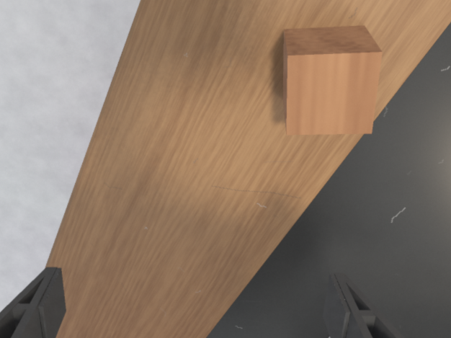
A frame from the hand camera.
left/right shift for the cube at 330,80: 2.0 in to the right
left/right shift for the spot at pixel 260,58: 1.1 in to the right
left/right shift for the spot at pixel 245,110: 0.9 in to the right
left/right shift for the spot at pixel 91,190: 2.5 in to the left
